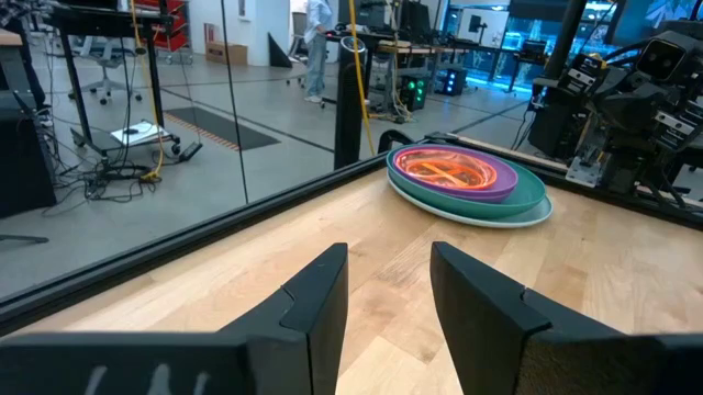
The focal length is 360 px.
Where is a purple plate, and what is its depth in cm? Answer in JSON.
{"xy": [491, 195], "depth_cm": 49.4}
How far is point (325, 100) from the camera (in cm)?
506.3
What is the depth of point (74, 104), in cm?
334.4
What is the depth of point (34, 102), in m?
1.944
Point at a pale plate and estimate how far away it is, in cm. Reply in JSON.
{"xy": [535, 215], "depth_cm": 50.9}
